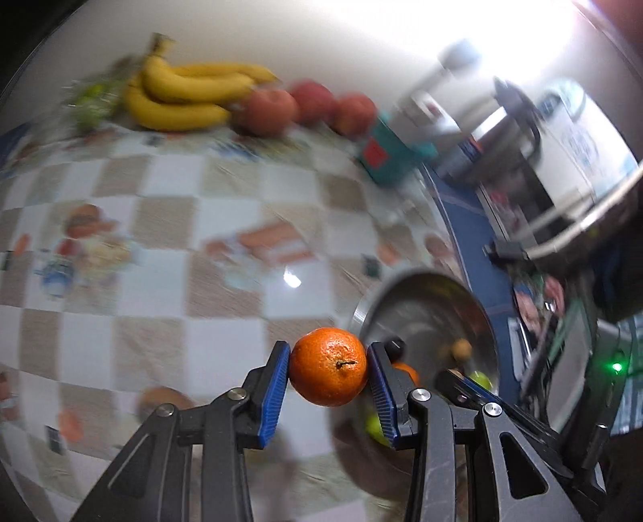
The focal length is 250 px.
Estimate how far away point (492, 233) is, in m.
0.458
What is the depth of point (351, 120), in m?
0.319
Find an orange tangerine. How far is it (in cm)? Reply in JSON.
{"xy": [328, 366], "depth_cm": 10.2}
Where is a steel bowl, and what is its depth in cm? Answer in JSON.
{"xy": [361, 317], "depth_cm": 20.2}
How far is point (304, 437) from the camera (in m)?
0.175
